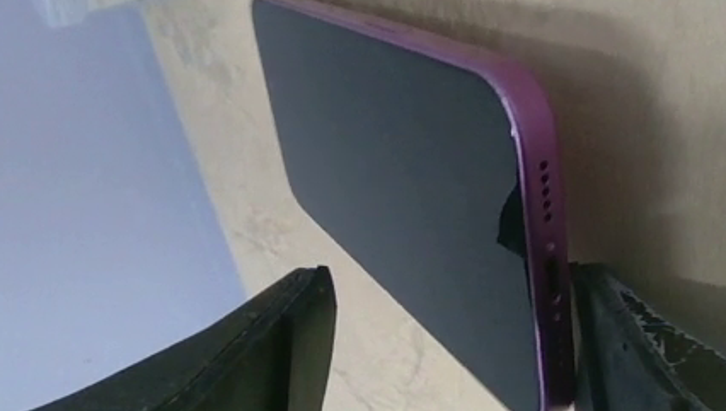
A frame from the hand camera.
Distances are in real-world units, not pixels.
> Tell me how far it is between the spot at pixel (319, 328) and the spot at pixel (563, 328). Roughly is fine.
~2 inches
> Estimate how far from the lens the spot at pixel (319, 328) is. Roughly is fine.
~6 inches
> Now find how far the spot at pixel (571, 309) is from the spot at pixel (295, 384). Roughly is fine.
~2 inches
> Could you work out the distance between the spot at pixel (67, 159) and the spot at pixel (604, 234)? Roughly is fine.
~14 inches
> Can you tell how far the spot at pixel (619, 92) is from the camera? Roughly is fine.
~5 inches
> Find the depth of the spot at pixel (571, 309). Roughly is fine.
~5 inches
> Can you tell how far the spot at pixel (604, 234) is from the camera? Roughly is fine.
~5 inches
